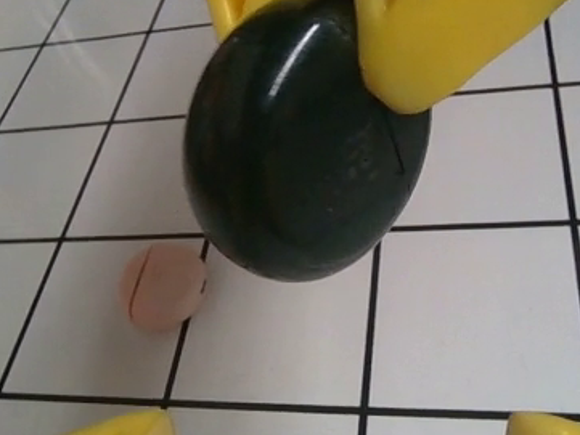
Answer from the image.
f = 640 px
From where the picture was taken, the point at 12,337 is about 369 millimeters away.
By my estimate, the point at 505,384 is 277 millimeters from the camera.
In this image, the depth of the point at 487,291 is roughly 305 millimeters.
Along the camera's viewing axis, the point at 530,421 is 83 millimeters out.
